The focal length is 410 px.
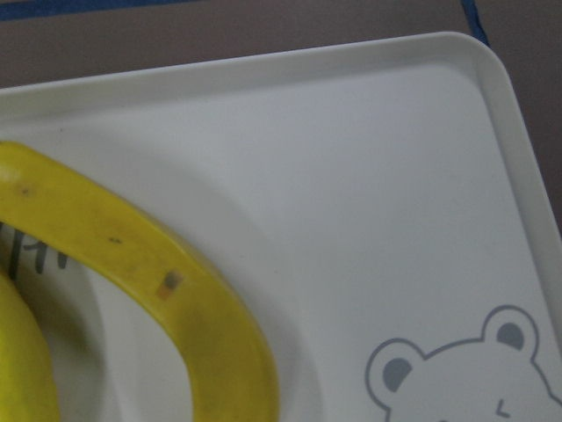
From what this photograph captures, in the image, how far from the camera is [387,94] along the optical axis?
0.756 ft

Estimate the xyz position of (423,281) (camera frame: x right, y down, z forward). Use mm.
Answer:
(75, 36, 215)

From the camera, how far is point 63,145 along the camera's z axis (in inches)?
7.67

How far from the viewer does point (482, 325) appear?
216 mm

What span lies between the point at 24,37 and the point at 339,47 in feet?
0.527

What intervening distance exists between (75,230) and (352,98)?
154 mm

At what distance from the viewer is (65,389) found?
177mm

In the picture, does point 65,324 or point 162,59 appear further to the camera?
point 162,59

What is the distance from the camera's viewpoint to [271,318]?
0.198 meters

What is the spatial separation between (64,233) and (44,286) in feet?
0.110

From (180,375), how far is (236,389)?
28 mm

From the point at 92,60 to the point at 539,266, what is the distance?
26.3 centimetres

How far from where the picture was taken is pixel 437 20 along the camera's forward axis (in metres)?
0.249

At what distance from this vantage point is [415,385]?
20.5 centimetres

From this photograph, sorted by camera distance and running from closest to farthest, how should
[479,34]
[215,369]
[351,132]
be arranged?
1. [215,369]
2. [351,132]
3. [479,34]

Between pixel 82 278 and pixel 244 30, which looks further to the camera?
pixel 244 30

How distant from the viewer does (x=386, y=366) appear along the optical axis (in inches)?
8.03

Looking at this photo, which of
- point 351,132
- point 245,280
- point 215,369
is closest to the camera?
point 215,369

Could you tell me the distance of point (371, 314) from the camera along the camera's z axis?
0.679ft

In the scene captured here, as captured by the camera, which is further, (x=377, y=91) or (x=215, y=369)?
(x=377, y=91)

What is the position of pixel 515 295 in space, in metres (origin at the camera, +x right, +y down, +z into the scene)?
(0.128, 0.045, 0.222)

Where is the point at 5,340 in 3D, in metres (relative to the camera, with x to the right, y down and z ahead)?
(-0.101, 0.047, 0.149)

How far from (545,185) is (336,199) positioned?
0.432ft
